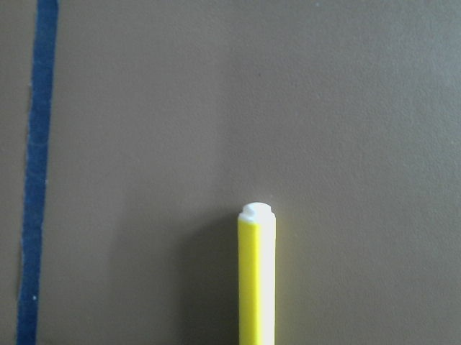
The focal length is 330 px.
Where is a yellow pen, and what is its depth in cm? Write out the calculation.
Location: (257, 281)
Opposite edges: (238, 273), (274, 273)
Apparent size = 274 - 238 = 36 px
True size ≈ 1.6 cm
Depth = focal length · true size / apparent size = 330 · 1.6 / 36 = 14.7 cm
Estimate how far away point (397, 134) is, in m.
0.147
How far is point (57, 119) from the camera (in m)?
0.151
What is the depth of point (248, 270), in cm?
14.4
